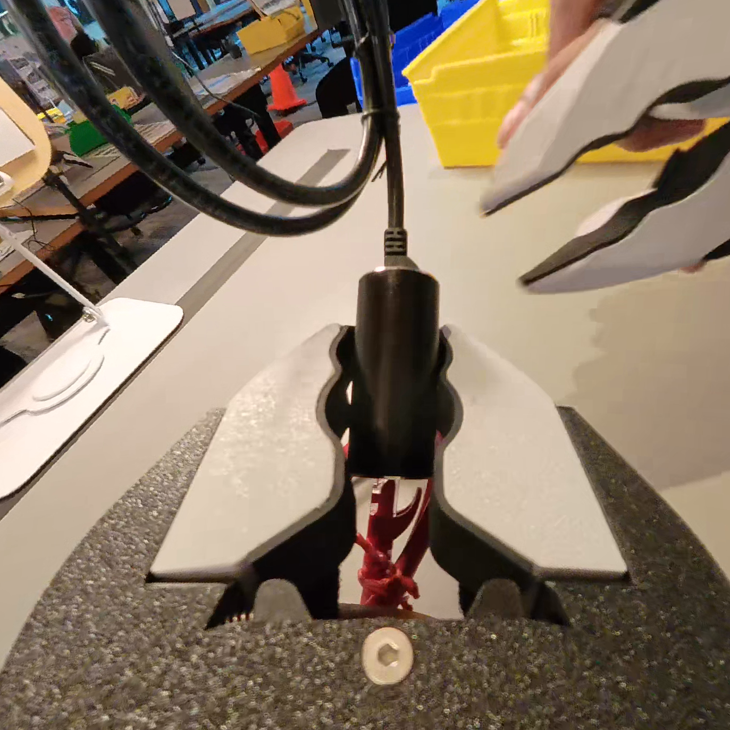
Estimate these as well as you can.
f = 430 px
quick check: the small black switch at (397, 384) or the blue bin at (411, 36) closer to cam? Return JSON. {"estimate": "small black switch"}
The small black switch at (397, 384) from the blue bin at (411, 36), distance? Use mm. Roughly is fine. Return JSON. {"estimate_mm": 892}
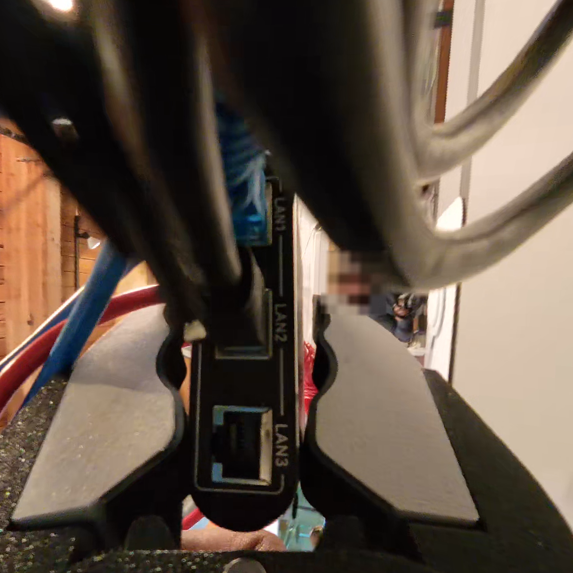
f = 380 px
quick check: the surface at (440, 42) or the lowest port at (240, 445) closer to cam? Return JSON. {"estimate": "lowest port at (240, 445)"}
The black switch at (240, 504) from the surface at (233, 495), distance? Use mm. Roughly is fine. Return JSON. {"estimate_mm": 3}
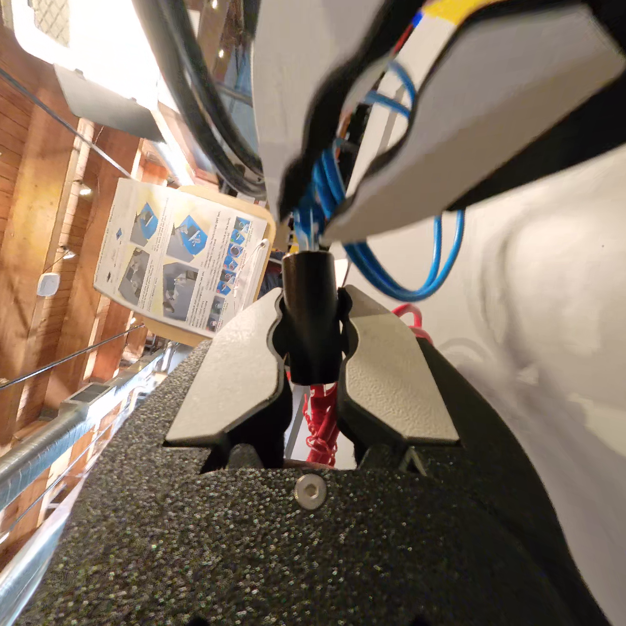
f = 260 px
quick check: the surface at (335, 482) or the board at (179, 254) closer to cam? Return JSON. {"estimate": "surface at (335, 482)"}
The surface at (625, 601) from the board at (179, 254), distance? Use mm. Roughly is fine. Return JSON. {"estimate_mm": 665}
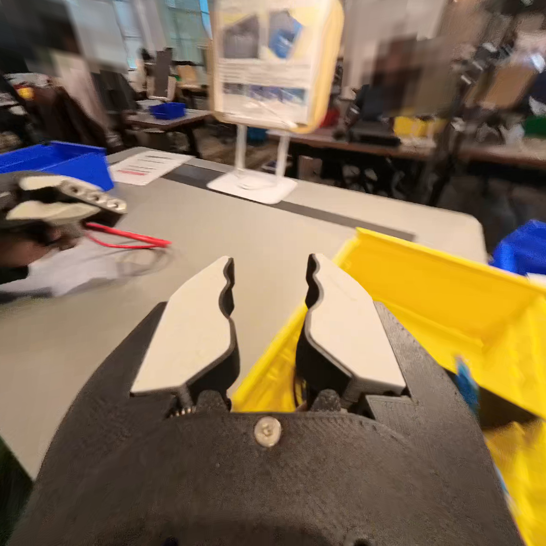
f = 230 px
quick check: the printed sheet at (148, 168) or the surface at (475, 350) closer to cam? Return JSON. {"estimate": "surface at (475, 350)"}
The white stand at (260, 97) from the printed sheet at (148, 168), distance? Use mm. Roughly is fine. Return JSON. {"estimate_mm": 463}
